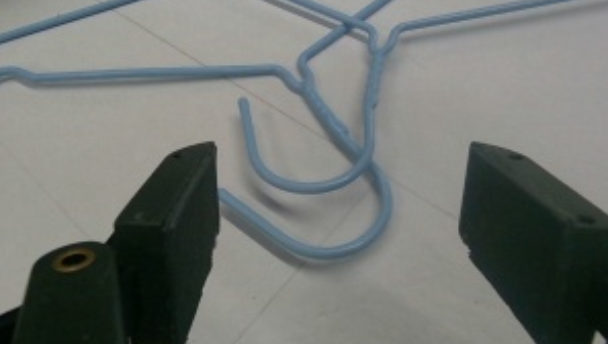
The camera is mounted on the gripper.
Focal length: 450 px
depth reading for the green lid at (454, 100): Green lid not found.
pixel (342, 56) depth (from camera): 213 mm.
larger camera distance pixel (136, 287) or the hooks at (316, 187): The hooks at (316, 187).
estimated depth of pixel (525, 127): 181 mm.
